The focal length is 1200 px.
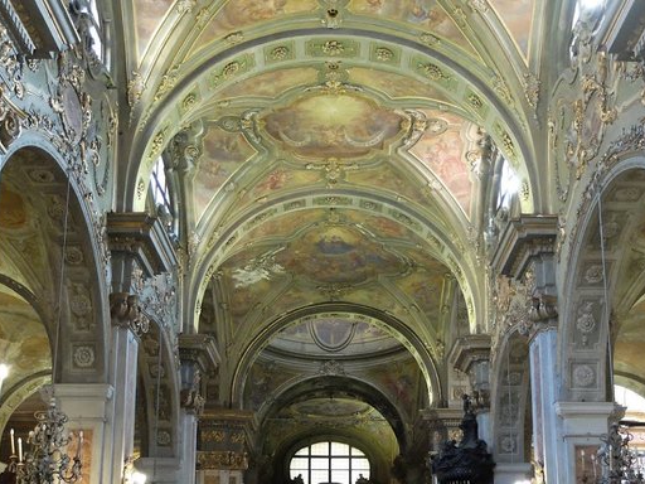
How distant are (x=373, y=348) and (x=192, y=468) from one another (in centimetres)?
1595

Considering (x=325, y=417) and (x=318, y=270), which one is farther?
(x=325, y=417)

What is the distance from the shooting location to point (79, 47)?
16.3m

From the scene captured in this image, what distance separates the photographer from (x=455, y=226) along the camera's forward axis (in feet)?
84.2

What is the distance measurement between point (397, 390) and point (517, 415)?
54.4ft

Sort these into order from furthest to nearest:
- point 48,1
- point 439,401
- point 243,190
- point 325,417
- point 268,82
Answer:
point 325,417
point 439,401
point 243,190
point 268,82
point 48,1

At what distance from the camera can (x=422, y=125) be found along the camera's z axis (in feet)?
78.2

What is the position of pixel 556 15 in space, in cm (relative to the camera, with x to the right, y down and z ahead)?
(351, -340, 1808)

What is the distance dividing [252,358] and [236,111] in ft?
37.5

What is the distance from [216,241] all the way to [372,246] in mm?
5694

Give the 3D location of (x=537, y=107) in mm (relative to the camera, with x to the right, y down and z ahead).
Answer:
(3382, -2113, 18936)

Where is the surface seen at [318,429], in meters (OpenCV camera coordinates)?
(-0.17, 7.39, 47.53)

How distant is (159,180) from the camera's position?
22.9 m

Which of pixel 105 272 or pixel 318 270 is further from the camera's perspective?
pixel 318 270

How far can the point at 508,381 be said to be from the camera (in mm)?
23075

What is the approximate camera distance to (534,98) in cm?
1887

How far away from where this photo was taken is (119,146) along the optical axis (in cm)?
1888

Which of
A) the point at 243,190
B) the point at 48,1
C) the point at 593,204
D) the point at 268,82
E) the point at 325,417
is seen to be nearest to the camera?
the point at 48,1

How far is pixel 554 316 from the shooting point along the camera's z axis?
698 inches

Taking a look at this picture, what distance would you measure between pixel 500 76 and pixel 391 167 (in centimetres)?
672

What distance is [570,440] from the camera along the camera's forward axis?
17.1 meters

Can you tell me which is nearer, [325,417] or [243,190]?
[243,190]

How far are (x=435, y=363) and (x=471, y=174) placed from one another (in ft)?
29.7
